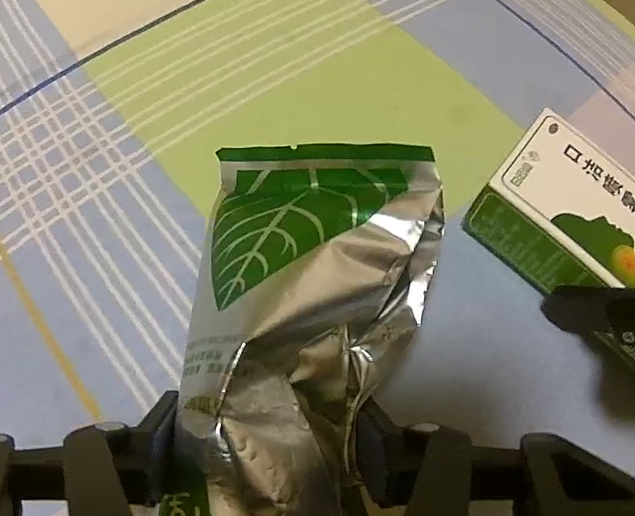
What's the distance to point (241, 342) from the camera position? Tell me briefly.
About 11.9 cm.
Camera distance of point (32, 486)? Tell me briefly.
Roughly 7.9 cm from the viewpoint.
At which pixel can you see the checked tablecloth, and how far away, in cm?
(1, 188), 20.1 cm
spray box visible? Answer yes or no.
Yes.
